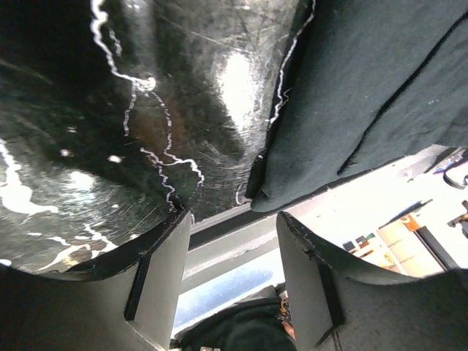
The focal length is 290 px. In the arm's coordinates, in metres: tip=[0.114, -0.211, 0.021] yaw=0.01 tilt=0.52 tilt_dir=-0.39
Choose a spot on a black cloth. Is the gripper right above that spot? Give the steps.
Black cloth: at (379, 94)
Spot straight below the gripper: (220, 195)
Gap right in the image ≈ 0.077 m
Gap up in the image ≈ 0.047 m
Image right, in the arm's axes = (cos(yaw), sin(yaw)) = (cos(0.01), sin(0.01)) = (1.000, 0.010)
Image up, in the arm's axes = (-sin(yaw), cos(yaw)) = (-0.010, 1.000)
Move = gap right * image right + gap up * image up = 0.077 * (1.000, 0.010) + 0.047 * (-0.010, 1.000) = (0.077, 0.048) m
Target = tip + move = (0.114, -0.211) + (0.077, 0.048) = (0.191, -0.163) m
Distance to move = sqrt(0.077^2 + 0.048^2) = 0.091 m
Lined up (within 0.02 m)? 0.091 >= 0.02, so no
